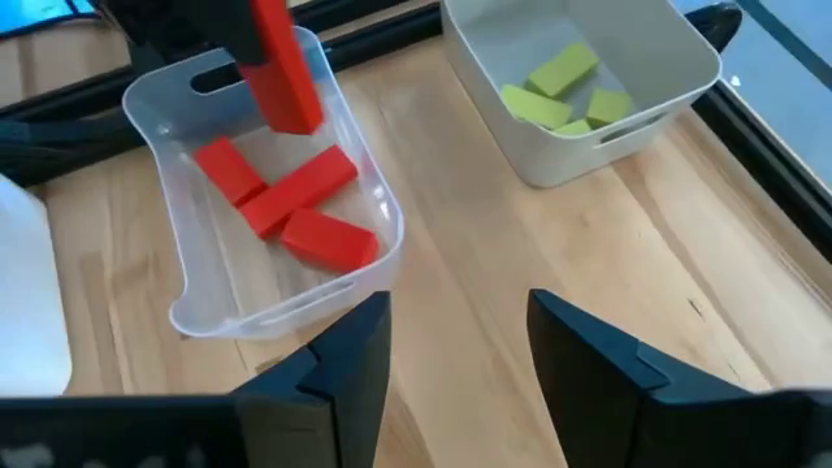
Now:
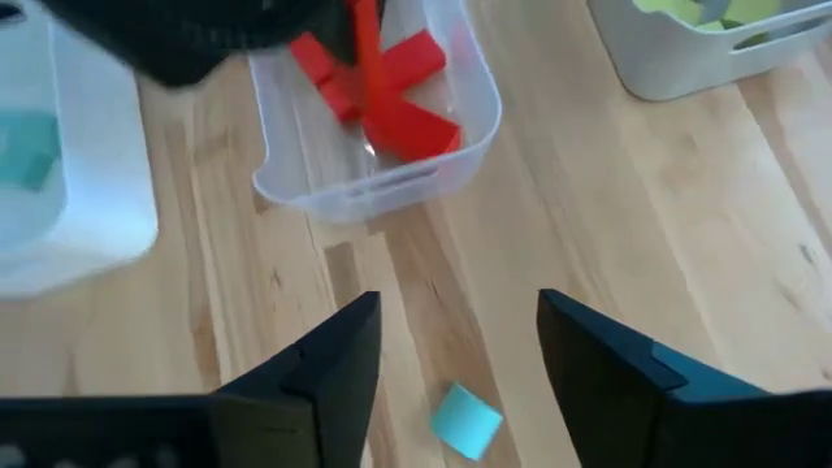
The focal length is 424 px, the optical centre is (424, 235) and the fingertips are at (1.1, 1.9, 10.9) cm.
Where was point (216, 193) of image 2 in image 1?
[137, 323]
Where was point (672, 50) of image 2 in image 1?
[547, 150]
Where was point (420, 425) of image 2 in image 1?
out of view
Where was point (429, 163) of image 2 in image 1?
[345, 277]
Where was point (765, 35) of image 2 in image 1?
[619, 132]
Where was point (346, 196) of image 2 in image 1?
[271, 317]
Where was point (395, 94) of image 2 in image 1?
[311, 208]
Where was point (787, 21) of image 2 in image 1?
[635, 120]
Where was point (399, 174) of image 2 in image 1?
[321, 290]
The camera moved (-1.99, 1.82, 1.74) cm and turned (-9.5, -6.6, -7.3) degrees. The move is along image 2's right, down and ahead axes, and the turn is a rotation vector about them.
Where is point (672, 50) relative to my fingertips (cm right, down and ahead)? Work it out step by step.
Match in image 1: (547, 150)
Lens distortion: small
Corrected for the turn = (547, 150) rotated by (9.5, 6.6, 7.3) degrees = (625, 90)
Shift in x = 625 - 672 = -47 px
Pixels from centre = 625 - 424 = 201 px
Depth = (focal length * move right - pixels from centre * move ahead) / shift = (424 * (-1.99) - 201 * 1.74) / (-47) = (-843.76 - 349.74) / (-47) = -1193.5 / (-47) = 25.4 cm
Right of the camera ≈ 15.1 cm
Down from the camera ≈ -11.2 cm
Offset = (right, down, depth) - fingertips = (15.1, -11.2, 25.4) - (1.1, 1.9, 10.9) = (14.0, -13.1, 14.5) cm
Would the fingertips close on that exact spot? no
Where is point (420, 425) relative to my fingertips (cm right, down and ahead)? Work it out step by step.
Match in image 1: out of view, so can't triangulate
Depth ≈ 26.4 cm
Right of the camera = (x - centre x) * depth / focal length = (420 - 424) * 26.4 / 424 = -0.2 cm
Down from the camera = (y - centre y) * depth / focal length = (425 - 235) * 26.4 / 424 = 11.8 cm
Offset = (right, down, depth) - fingertips = (-0.2, 11.8, 26.4) - (1.1, 1.9, 10.9) = (-1.3, 9.9, 15.5) cm
Would the fingertips close on that exact spot? no
